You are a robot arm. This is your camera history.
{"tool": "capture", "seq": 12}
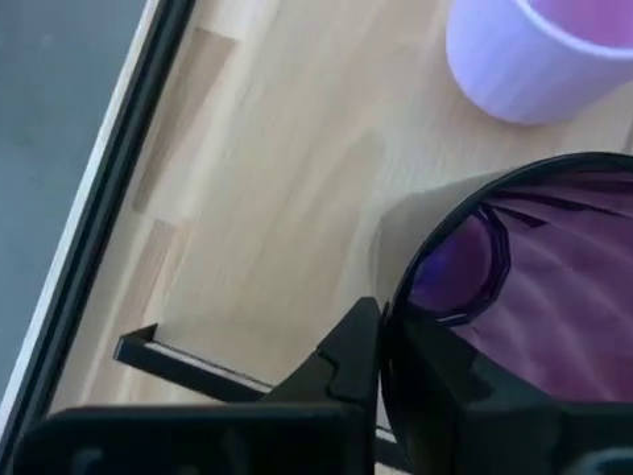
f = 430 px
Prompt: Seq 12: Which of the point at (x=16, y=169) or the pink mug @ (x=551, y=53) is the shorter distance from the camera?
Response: The pink mug @ (x=551, y=53)

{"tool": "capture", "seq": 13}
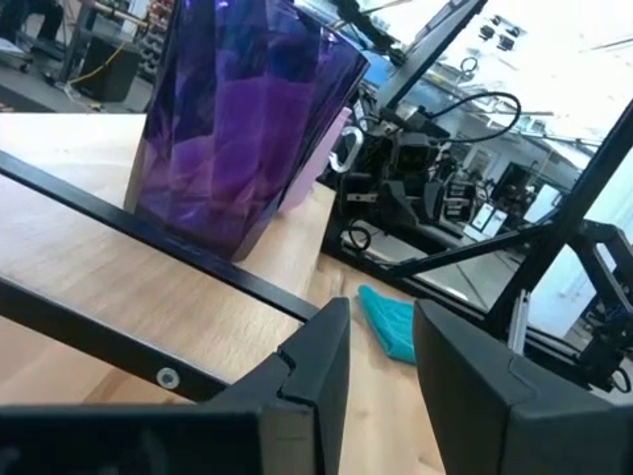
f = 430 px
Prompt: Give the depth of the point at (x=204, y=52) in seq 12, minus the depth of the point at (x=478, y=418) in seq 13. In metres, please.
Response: 0.335 meters

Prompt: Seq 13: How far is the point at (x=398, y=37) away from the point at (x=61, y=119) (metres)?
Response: 1.167 meters

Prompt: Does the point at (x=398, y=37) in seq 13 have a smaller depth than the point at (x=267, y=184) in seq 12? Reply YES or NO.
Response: NO

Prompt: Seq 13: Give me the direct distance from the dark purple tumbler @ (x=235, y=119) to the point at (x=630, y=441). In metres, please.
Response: 0.168 meters

